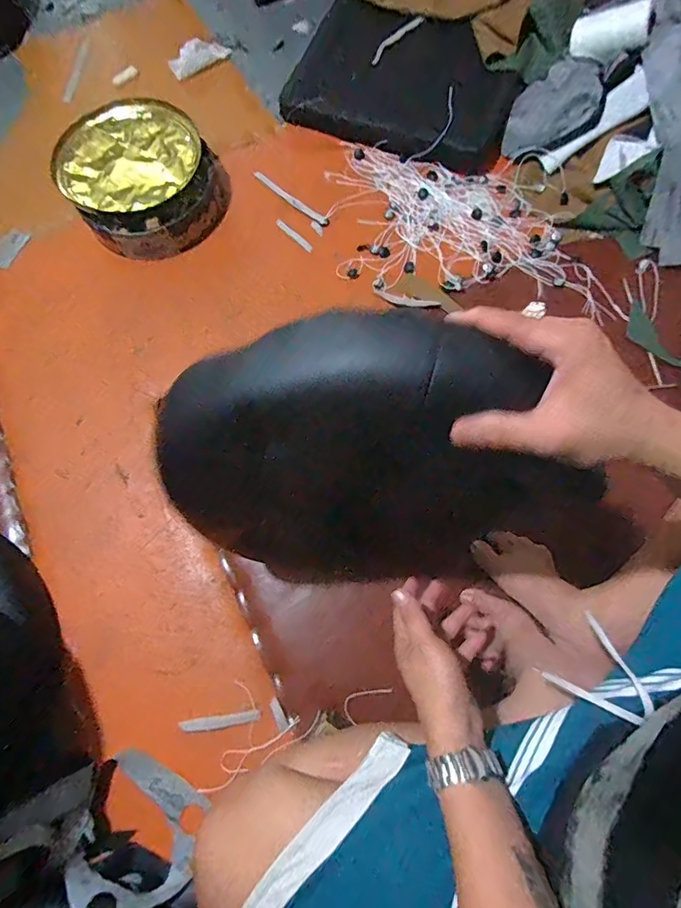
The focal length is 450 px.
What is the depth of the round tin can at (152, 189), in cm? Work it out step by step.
Opposite edges: (89, 112), (197, 245)
Actual size: about 31.8 cm
Size in pixels = sqrt((197 - 89)^2 + (245 - 112)^2) = 171 px
Distance from the camera = focal length * actual size / size in pixels = 450 * 31.8 / 171 = 83.7 cm
